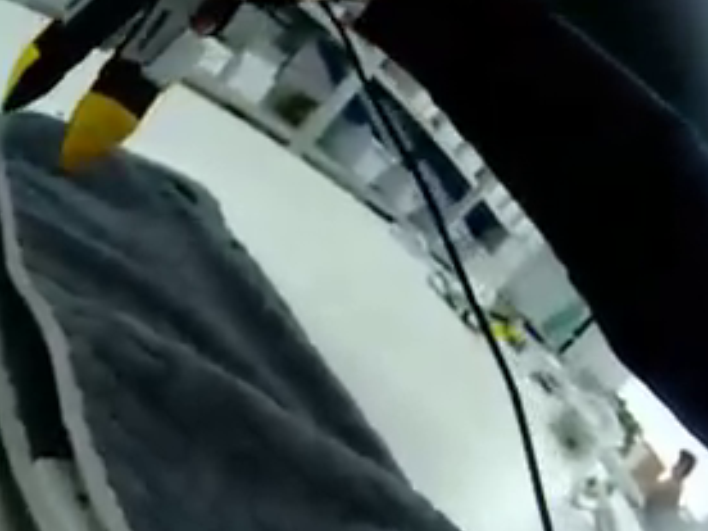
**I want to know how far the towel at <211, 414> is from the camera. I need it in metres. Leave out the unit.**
0.15

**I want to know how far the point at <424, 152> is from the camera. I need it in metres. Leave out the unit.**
4.07

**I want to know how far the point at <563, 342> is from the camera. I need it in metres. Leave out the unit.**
2.17

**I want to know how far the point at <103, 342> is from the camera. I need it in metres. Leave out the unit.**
0.14

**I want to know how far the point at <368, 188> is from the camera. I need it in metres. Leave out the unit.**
3.38

